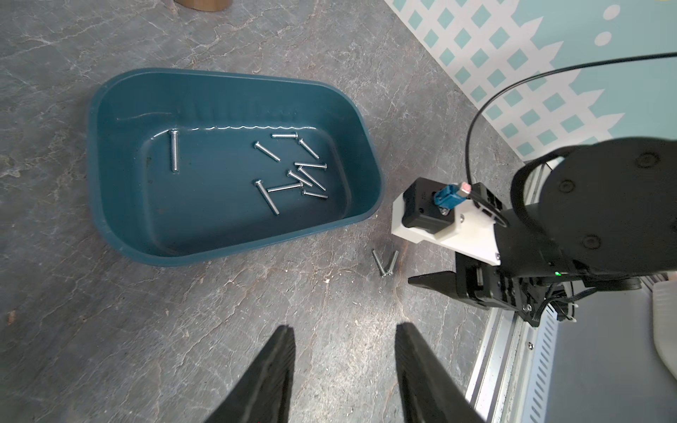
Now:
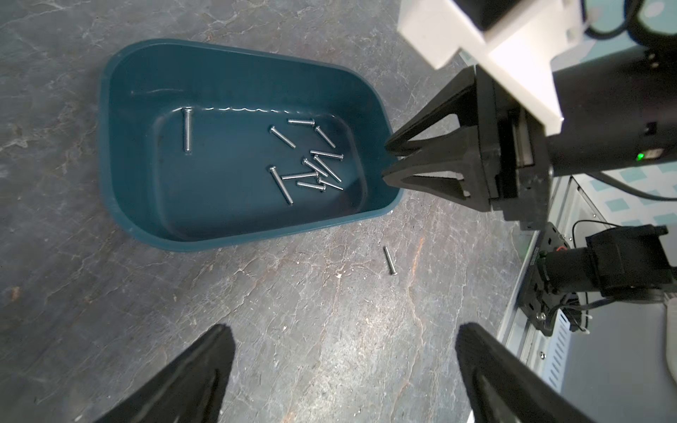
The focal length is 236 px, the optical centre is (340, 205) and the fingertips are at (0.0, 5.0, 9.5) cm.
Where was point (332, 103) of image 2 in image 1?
[314, 116]
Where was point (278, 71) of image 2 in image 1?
[259, 90]
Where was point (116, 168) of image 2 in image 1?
[105, 192]
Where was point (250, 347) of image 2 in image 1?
[242, 355]
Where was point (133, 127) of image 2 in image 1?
[121, 151]
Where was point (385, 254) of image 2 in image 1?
[372, 257]
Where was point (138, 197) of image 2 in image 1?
[128, 218]
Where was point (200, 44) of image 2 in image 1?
[184, 71]
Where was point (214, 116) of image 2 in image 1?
[199, 135]
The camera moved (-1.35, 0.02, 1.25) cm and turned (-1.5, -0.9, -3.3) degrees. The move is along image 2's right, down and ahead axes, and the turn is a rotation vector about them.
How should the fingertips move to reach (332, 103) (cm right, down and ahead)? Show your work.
Match in image 1: (314, 116)
Lens distortion: small
With the camera's turn undone = (314, 116) rotated by (1.5, 0.9, 3.3) degrees = (323, 108)
Parallax in x = 323 − 332 = -9 px, too small to triangulate
Depth ≈ 29.5 cm
Right of the camera ≈ -1.1 cm
Down from the camera ≈ -11.9 cm
Offset = (right, down, depth) − fingertips = (-1.1, -11.9, 29.5) − (0.0, 5.0, 9.5) = (-1.1, -16.9, 20.0) cm
Would the fingertips close on that exact spot? no
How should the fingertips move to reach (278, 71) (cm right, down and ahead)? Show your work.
Match in image 1: (259, 90)
Lens distortion: small
With the camera's turn undone = (259, 90) rotated by (1.5, 0.9, 3.3) degrees = (269, 78)
Parallax in x = 269 − 278 = -9 px, too small to triangulate
Depth ≈ 23.4 cm
Right of the camera ≈ -6.2 cm
Down from the camera ≈ -12.4 cm
Offset = (right, down, depth) − fingertips = (-6.2, -12.4, 23.4) − (0.0, 5.0, 9.5) = (-6.2, -17.4, 13.9) cm
Would the fingertips close on that exact spot? no
